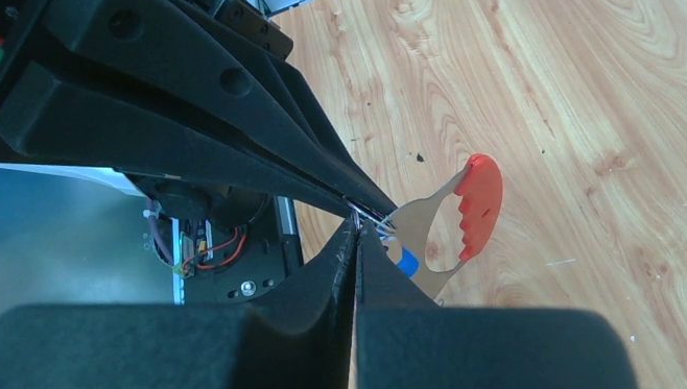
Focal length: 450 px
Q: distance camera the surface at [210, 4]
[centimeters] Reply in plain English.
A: Depth: 15.0cm.
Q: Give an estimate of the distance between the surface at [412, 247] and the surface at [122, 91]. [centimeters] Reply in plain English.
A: I get 12.4cm.
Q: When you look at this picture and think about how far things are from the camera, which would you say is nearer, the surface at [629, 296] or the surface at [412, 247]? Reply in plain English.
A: It's the surface at [412, 247].
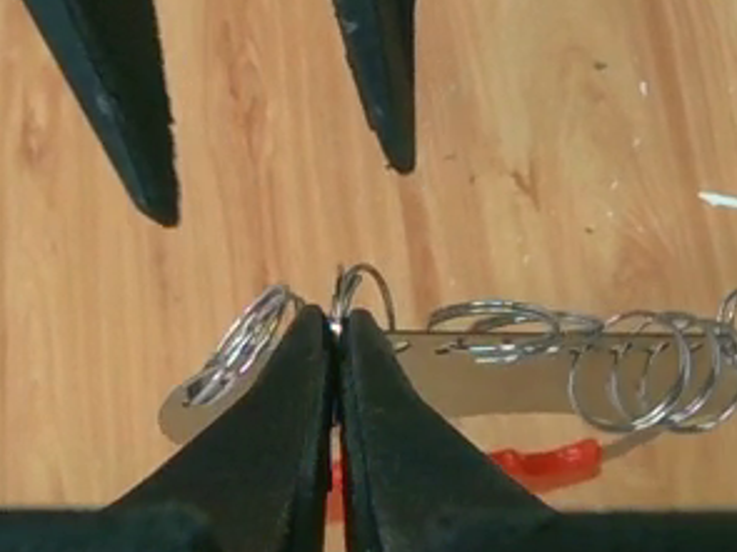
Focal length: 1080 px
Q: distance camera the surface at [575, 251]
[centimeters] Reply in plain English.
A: Depth: 50.3cm.
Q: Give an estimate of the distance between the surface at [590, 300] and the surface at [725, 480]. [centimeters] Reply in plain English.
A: I get 9.6cm.
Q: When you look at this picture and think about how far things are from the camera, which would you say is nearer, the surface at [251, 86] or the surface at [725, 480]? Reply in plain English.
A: It's the surface at [725, 480].
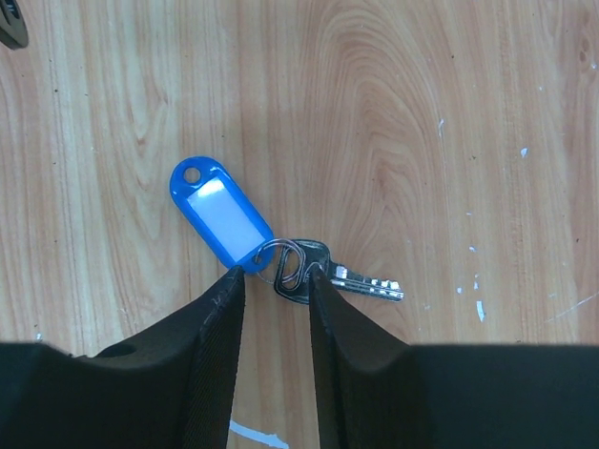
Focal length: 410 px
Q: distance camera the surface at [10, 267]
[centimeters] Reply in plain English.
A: Depth: 14.1cm.
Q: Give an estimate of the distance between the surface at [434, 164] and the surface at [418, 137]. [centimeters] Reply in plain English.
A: I get 1.3cm.
